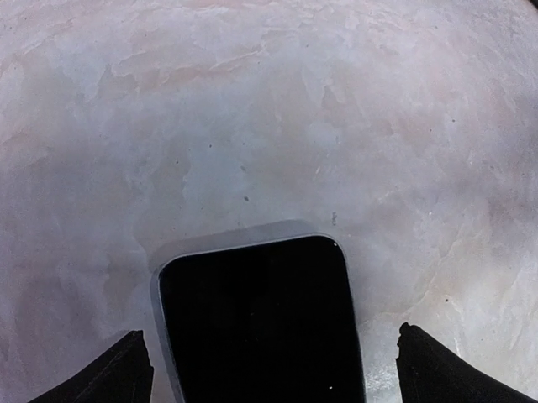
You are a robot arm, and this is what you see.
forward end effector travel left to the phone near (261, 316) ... 1.2cm
